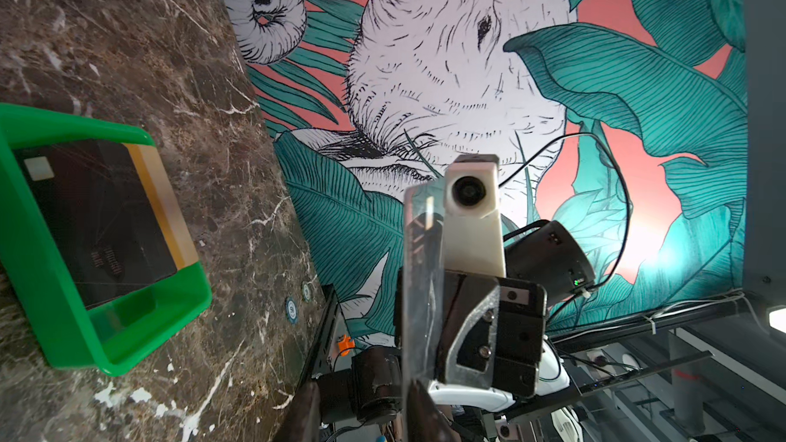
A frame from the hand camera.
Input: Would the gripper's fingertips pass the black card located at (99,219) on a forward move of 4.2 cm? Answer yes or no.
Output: no
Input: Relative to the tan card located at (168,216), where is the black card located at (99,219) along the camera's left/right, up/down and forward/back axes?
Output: 1.3 cm left / 0.3 cm down / 4.1 cm back
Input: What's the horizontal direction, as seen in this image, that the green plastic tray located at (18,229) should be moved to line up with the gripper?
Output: right
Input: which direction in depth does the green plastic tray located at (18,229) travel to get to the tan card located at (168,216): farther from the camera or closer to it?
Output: farther
